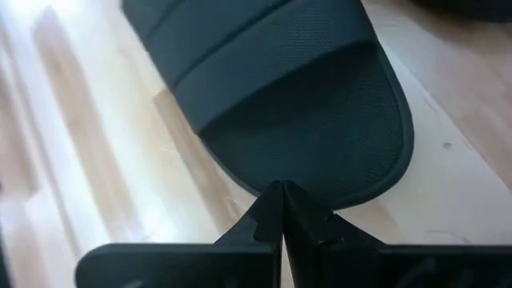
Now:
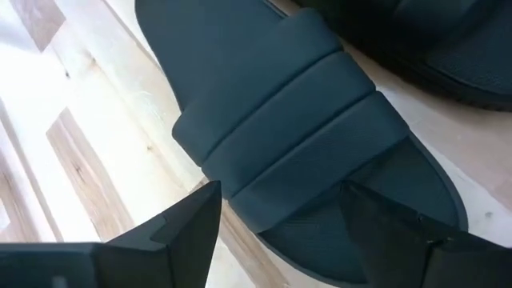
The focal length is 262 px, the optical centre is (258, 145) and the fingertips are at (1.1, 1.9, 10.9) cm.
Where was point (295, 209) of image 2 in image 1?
[229, 107]
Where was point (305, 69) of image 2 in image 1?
out of view
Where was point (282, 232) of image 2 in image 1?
[223, 139]
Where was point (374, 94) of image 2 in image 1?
out of view
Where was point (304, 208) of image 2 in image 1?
[242, 113]
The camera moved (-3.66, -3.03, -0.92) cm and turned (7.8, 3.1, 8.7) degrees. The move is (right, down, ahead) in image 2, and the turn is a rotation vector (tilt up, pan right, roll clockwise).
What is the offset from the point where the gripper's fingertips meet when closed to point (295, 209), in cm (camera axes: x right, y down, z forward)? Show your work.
Same point in image 1: (229, 107)
Lens distortion: small
Corrected for the turn = (229, 107) rotated by (-7.8, -3.1, -8.7) degrees = (212, 149)
Parallax in x = 212 − 295 = -83 px
Pixels from centre = 212 − 258 = -46 px
Depth = (focal length × move right − pixels from centre × move ahead) ÷ parallax = (262 × (-3.66) − (-46) × (-0.92)) ÷ (-83) = (-958.92 − 42.32) ÷ (-83) = -1001.24 ÷ (-83) = 12.1 cm
Right of the camera = (x − centre x) × depth ÷ focal length = (295 − 258) × 12.1 ÷ 262 = 1.7 cm
Down from the camera = (y − centre y) × depth ÷ focal length = (209 − 145) × 12.1 ÷ 262 = 3.0 cm
From the fingertips = (right, down, depth) − fingertips = (1.7, 3.0, 12.1) − (1.1, 1.9, 10.9) = (0.6, 1.1, 1.2) cm
Between the fingers? maybe
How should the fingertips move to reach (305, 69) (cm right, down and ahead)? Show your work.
Same point in image 1: out of view, so can't triangulate
Depth by eye ≈ 11.2 cm
Right of the camera = (x − centre x) × depth ÷ focal length = (305 − 258) × 11.2 ÷ 262 = 2.0 cm
Down from the camera = (y − centre y) × depth ÷ focal length = (69 − 145) × 11.2 ÷ 262 = -3.2 cm
From the fingertips = (right, down, depth) − fingertips = (2.0, -3.2, 11.2) − (1.1, 1.9, 10.9) = (0.9, -5.1, 0.3) cm
Between the fingers? no
